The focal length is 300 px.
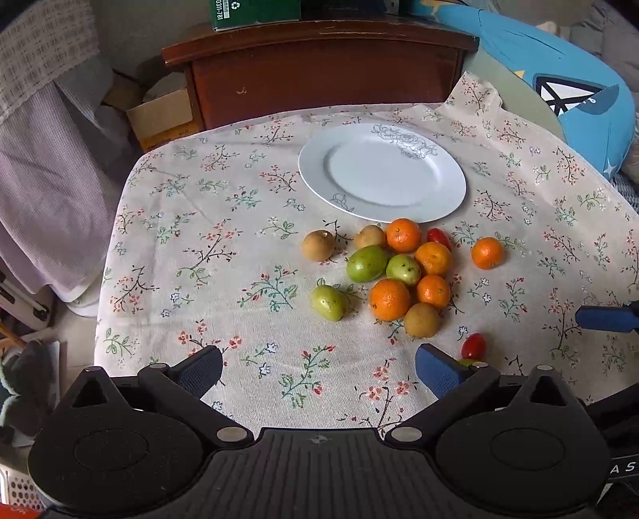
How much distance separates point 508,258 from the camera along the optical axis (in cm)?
26.7

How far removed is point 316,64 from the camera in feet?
1.15

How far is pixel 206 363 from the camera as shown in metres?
0.12

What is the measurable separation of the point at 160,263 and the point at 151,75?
2.121 feet

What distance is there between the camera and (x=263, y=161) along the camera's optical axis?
36.1 centimetres

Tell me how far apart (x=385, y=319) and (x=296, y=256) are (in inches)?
4.01

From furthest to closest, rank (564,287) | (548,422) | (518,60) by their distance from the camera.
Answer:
1. (518,60)
2. (564,287)
3. (548,422)

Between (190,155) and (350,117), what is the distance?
0.25 metres

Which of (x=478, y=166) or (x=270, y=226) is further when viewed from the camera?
(x=478, y=166)

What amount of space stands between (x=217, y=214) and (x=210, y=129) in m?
0.18

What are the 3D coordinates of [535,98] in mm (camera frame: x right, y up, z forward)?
(310, 258, 288)

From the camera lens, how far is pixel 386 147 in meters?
0.37

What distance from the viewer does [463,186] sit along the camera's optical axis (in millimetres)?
317

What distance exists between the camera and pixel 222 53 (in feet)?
0.97

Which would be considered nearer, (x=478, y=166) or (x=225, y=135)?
(x=478, y=166)

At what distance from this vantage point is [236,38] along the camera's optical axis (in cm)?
27.6

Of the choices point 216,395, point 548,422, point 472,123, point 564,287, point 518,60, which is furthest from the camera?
point 472,123

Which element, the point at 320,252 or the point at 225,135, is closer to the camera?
the point at 320,252

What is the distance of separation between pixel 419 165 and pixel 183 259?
0.30 meters

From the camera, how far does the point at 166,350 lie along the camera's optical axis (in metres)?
0.22

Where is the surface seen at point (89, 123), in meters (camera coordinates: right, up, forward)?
(-0.397, 0.263, 0.343)

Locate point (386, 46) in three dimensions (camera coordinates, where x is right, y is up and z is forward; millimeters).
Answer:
(99, 347, 344)

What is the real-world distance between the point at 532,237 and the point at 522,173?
0.15 metres
